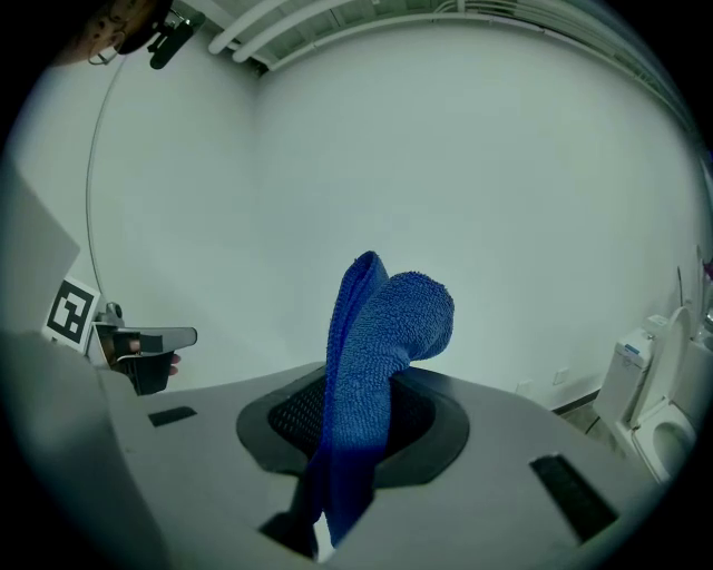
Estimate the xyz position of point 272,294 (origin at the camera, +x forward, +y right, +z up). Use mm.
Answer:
(919, -492, -72)

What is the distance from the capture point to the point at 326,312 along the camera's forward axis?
817mm

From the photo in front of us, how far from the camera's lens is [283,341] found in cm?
95.1

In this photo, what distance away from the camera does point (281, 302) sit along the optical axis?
0.906m

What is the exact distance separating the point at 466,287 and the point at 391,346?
2.157 feet

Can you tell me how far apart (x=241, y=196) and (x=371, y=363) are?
1071mm

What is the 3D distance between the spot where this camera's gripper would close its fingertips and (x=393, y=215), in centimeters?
64.4

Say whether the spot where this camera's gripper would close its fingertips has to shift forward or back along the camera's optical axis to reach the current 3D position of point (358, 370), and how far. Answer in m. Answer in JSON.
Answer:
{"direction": "back", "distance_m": 0.030}

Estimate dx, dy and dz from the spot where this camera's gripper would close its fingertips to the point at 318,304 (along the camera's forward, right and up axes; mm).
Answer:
(721, -188, -60)

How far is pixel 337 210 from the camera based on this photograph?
2.355ft

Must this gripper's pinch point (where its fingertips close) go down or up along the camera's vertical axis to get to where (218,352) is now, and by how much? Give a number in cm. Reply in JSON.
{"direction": "down", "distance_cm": 24.9}

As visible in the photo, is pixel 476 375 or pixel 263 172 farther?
pixel 263 172

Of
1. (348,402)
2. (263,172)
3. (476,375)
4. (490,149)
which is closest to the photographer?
(348,402)

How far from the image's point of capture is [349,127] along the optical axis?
62.8 cm

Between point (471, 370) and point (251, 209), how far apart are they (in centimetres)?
141.0

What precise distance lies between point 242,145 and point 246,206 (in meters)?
0.424

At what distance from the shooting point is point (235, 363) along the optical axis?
0.634m

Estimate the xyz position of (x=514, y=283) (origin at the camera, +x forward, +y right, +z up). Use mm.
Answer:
(523, 622, -5)

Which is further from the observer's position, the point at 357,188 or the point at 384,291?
the point at 357,188

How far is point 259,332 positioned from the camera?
2.620 ft

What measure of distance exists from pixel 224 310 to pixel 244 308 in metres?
0.109

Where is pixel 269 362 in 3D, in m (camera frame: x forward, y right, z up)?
(0.819, -0.487, -0.446)

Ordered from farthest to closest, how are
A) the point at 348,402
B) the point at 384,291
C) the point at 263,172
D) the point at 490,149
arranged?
the point at 263,172
the point at 490,149
the point at 384,291
the point at 348,402

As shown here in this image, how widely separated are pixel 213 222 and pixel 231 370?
68.4 centimetres

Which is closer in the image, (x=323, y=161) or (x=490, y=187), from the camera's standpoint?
(x=490, y=187)

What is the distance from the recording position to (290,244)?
0.826m

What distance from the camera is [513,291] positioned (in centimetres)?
52.9
